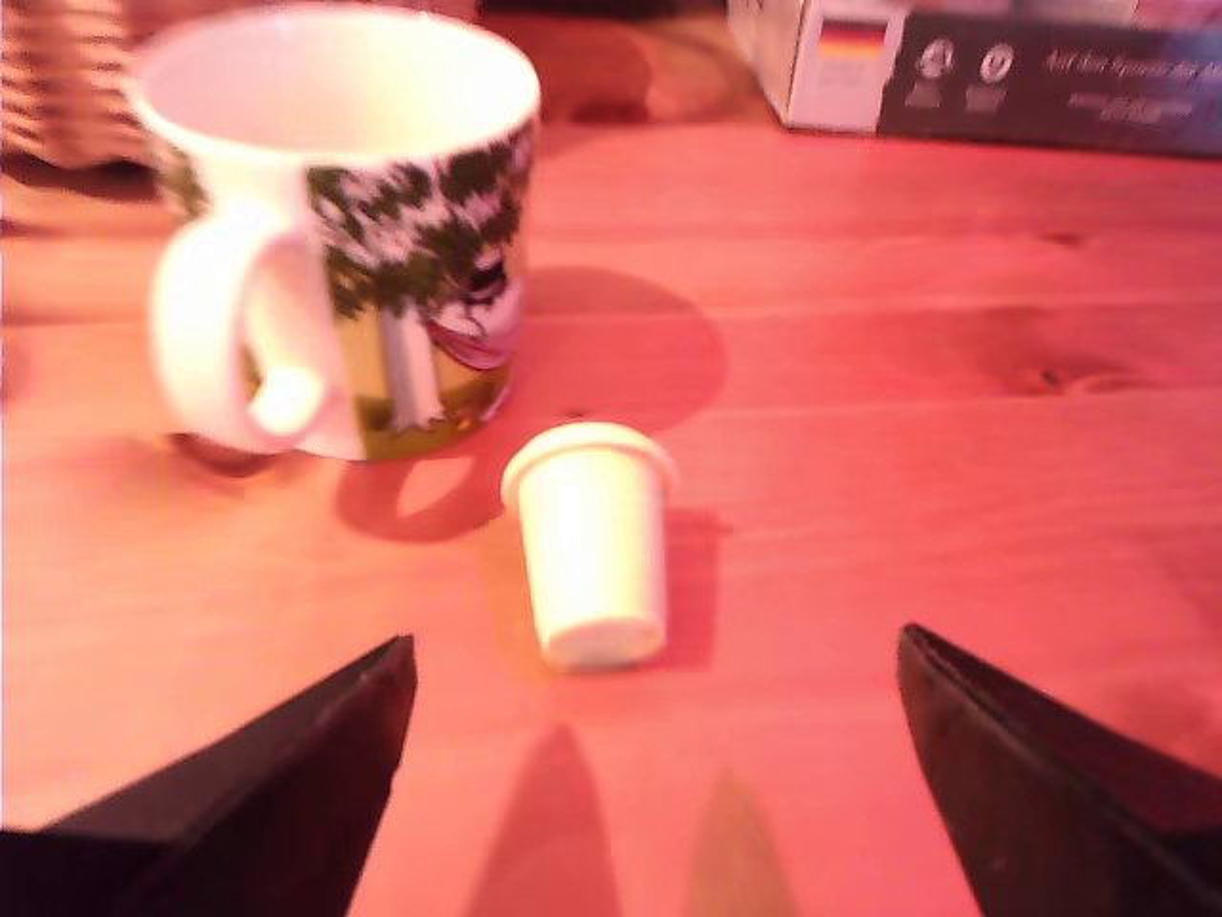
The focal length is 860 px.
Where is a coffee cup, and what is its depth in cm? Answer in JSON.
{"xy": [346, 230], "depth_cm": 16.1}
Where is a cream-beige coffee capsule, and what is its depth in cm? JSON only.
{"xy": [594, 545], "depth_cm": 16.0}
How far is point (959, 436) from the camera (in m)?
0.238
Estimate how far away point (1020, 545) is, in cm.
20.9
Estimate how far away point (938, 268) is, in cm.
30.4
